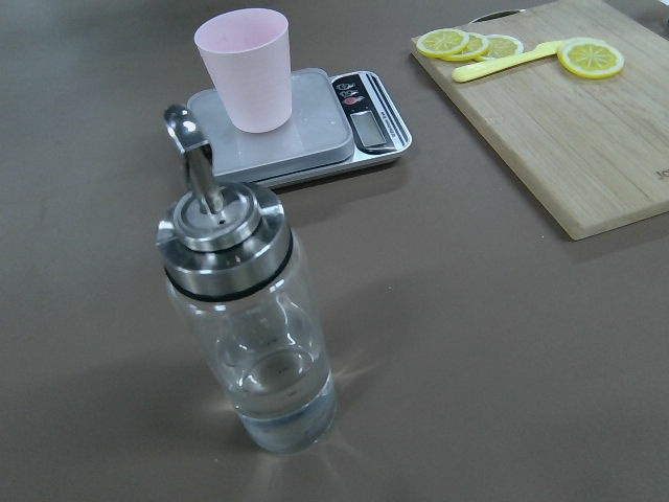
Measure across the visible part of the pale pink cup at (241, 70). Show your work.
True span ≈ 6.6 cm
Opposite edges: (209, 72), (290, 68)
Span in the image = √((290 - 209)² + (72 - 68)²) = 81 px
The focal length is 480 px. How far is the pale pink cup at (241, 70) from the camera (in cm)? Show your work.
Distance from the camera = focal length · true span / span in the image = 480 · 6.6 / 81 = 39.1 cm
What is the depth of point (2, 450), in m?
0.310
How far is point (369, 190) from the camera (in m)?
0.430
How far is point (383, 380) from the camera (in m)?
0.313
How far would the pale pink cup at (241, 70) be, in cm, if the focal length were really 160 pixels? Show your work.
Distance from the camera = focal length · true span / span in the image = 160 · 6.6 / 81 = 13.0 cm
